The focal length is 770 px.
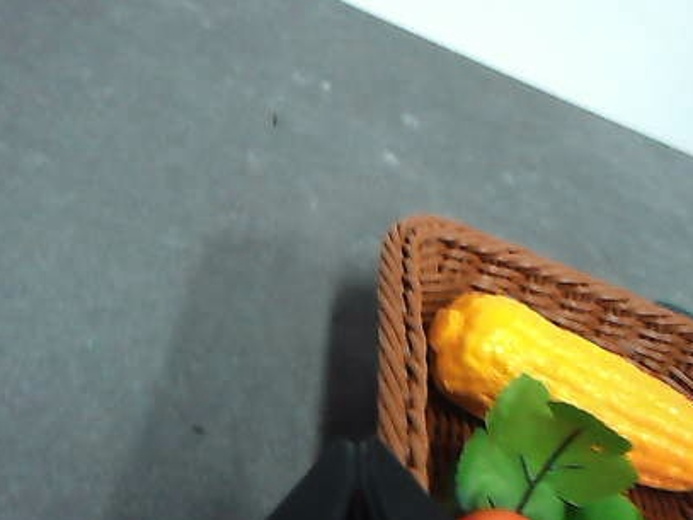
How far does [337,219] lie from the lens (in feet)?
1.373

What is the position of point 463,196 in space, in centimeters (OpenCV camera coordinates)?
(7.7, -4.1, 50.4)

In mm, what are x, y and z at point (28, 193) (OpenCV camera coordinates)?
(-134, -28, 331)

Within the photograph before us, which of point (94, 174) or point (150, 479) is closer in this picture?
point (150, 479)

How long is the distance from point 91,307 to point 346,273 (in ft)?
0.425

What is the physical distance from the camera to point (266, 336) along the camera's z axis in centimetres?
32.2

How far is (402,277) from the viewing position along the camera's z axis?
0.278m

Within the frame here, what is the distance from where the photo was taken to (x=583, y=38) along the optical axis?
0.736 m

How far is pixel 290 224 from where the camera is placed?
15.54 inches

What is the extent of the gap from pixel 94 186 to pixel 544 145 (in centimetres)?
40.6

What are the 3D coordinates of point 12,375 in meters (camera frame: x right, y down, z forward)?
(-0.110, 0.038, 0.258)

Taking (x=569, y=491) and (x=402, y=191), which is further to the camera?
(x=402, y=191)

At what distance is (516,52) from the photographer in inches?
29.38

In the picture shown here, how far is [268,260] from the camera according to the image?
36.5 cm

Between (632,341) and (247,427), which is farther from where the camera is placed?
(632,341)

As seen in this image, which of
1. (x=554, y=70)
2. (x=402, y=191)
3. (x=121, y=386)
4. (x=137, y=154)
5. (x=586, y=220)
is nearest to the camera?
(x=121, y=386)

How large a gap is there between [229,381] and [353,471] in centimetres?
18.9

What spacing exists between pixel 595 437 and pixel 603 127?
0.576m

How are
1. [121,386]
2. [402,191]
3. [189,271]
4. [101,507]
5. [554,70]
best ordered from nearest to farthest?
1. [101,507]
2. [121,386]
3. [189,271]
4. [402,191]
5. [554,70]

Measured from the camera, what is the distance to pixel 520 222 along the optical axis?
0.509 metres

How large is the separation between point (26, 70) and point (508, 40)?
1.562ft

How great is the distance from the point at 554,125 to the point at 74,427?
549 mm

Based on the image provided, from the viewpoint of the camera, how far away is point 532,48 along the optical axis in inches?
29.27
